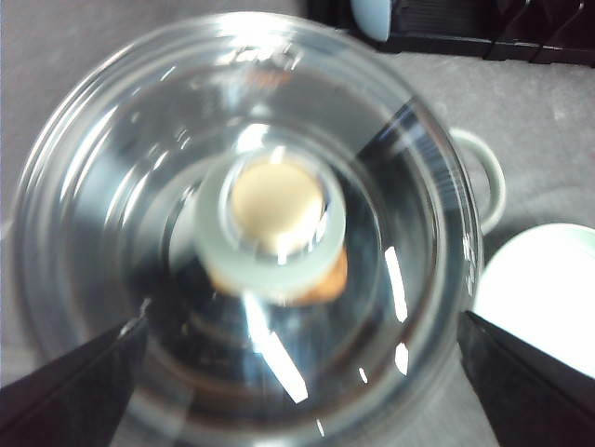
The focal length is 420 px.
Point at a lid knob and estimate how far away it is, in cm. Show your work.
Pixel: (274, 224)
Edge pixels: (241, 174), (313, 237)
Size in pixels = √((313 - 241)² + (237 - 174)²) = 96 px
True size ≈ 3.9 cm
Depth = focal length · true size / size in pixels = 420 · 3.9 / 96 = 17.1 cm
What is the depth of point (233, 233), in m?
0.171
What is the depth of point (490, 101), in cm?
43.2
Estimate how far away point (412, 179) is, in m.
0.268
